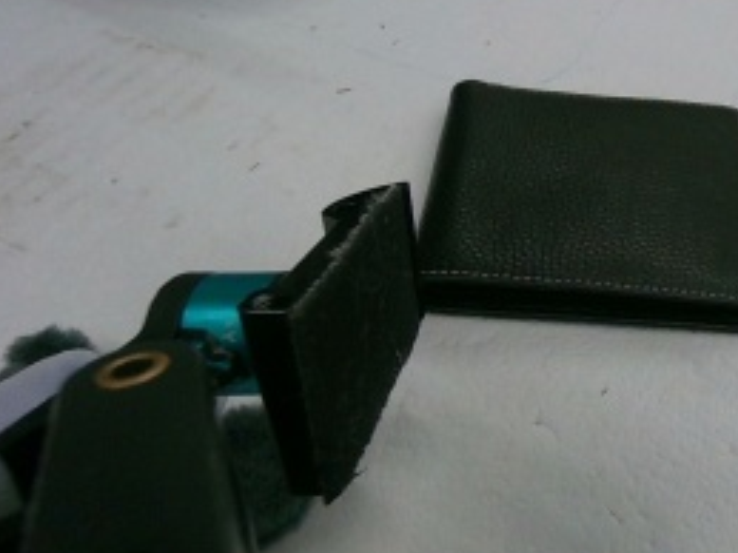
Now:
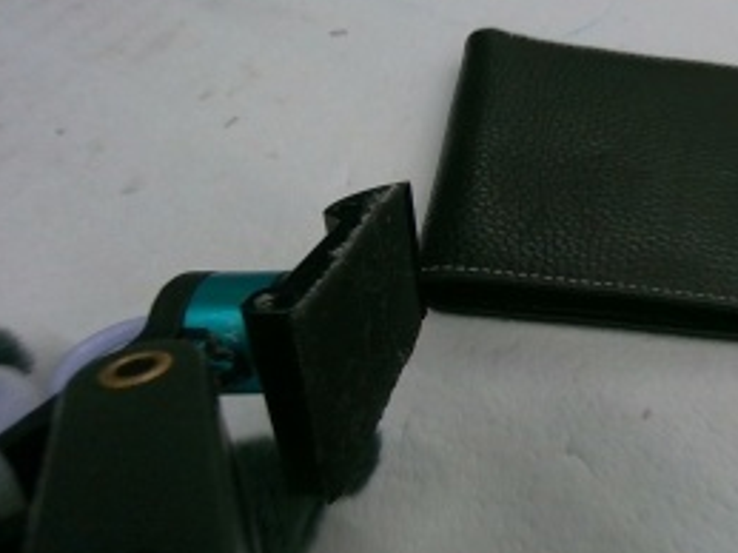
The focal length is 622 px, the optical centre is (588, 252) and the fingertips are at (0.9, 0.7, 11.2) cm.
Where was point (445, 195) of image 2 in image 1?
[433, 215]
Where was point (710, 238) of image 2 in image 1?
[656, 241]
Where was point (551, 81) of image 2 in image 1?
[522, 120]
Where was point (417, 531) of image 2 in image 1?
[410, 488]
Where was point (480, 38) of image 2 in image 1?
[463, 88]
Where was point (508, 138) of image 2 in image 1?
[485, 168]
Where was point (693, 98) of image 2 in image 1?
[645, 129]
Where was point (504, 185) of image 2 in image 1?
[481, 205]
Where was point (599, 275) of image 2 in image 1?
[561, 274]
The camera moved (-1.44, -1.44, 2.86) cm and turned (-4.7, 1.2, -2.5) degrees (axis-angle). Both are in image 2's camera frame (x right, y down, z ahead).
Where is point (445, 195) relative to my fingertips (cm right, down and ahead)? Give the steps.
Same point in image 1: (433, 215)
Lens distortion: small
Corrected for the turn = (433, 215) rotated by (4.7, -1.2, 2.5) degrees = (421, 156)
Disparity in y = 156 − 195 = -39 px
Pixels from centre = 156 − 252 = -96 px
Depth = (focal length × move down − pixels from centre × move ahead) / disparity = (622 × (-1.44) − (-96) × 2.86) / (-39) = (-895.68 − (-274.56)) / (-39) = -621.12 / (-39) = 15.9 cm
Right of the camera = (x − centre x) × depth / focal length = (445 − 588) × 15.9 / 622 = -3.7 cm
Down from the camera = (y − centre y) × depth / focal length = (195 − 252) × 15.9 / 622 = -1.5 cm
From the fingertips = (right, down, depth) − fingertips = (-3.7, -1.5, 15.9) − (0.9, 0.7, 11.2) = (-4.6, -2.2, 4.7) cm
Between the fingers? no
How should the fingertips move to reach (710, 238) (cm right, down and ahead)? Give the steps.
Same point in image 1: (656, 241)
Lens distortion: small
Corrected for the turn = (656, 241) rotated by (4.7, -1.2, 2.5) degrees = (645, 193)
Disparity in x = 645 − 710 = -65 px
Pixels from centre = 645 − 588 = 57 px
Depth = (focal length × move right − pixels from centre × move ahead) / disparity = (622 × (-1.44) − 57 × 2.86) / (-65) = (-895.68 − 163.02) / (-65) = -1058.7 / (-65) = 16.3 cm
Right of the camera = (x − centre x) × depth / focal length = (710 − 588) × 16.3 / 622 = 3.2 cm
Down from the camera = (y − centre y) × depth / focal length = (238 − 252) × 16.3 / 622 = -0.4 cm
From the fingertips = (right, down, depth) − fingertips = (3.2, -0.4, 16.3) − (0.9, 0.7, 11.2) = (2.3, -1.1, 5.1) cm
Between the fingers? no
